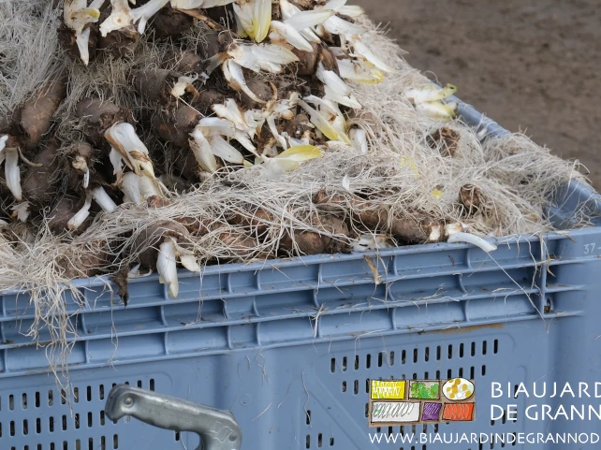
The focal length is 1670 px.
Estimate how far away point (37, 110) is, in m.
2.220
